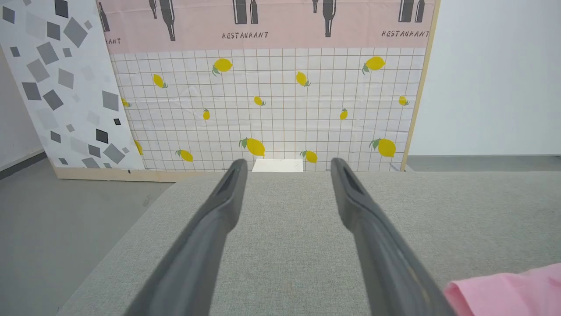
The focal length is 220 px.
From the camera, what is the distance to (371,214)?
0.076m

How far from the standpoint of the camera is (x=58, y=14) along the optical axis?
0.731m

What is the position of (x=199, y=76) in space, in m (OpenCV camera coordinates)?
(-0.298, -0.279, 0.814)

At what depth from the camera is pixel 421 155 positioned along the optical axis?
1065mm

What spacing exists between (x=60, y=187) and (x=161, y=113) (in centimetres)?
68.9

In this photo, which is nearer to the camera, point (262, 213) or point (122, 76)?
point (262, 213)

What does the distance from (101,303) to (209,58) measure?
29.53 inches

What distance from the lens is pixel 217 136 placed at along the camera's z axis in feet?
3.002

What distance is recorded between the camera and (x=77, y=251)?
0.692 m

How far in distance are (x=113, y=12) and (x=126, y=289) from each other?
35.46 inches

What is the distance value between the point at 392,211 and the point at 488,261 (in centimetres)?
12.1

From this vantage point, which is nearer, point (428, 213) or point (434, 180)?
point (428, 213)

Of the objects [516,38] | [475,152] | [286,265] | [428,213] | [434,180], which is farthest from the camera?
[475,152]

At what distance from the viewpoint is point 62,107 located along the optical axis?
89.5cm

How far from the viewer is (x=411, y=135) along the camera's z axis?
33.39 inches

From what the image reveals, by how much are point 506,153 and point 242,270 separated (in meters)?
1.419

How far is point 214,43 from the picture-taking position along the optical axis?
76.0cm

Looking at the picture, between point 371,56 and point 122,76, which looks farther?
point 122,76

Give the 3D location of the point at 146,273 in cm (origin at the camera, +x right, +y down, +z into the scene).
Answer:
(-16.4, 15.2, 26.2)

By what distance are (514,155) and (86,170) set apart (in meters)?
2.153

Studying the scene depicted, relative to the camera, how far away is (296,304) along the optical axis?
21.7cm

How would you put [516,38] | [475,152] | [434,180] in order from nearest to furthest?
[434,180]
[516,38]
[475,152]

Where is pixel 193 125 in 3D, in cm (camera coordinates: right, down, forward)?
(-35.1, -10.4, 90.1)
